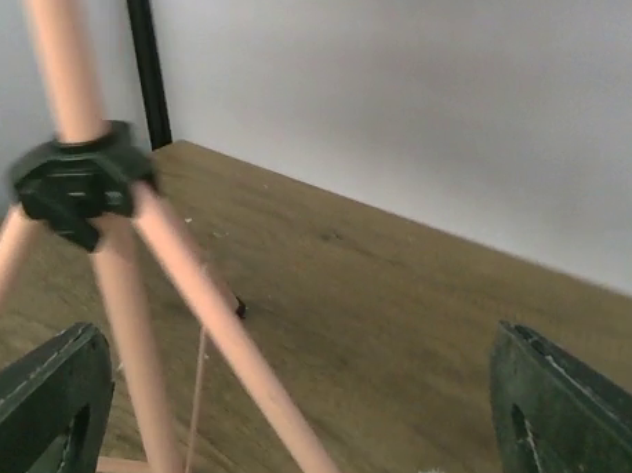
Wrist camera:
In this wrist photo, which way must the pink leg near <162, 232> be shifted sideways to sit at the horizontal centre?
right
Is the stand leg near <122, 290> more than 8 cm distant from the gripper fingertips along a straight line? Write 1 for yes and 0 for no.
1
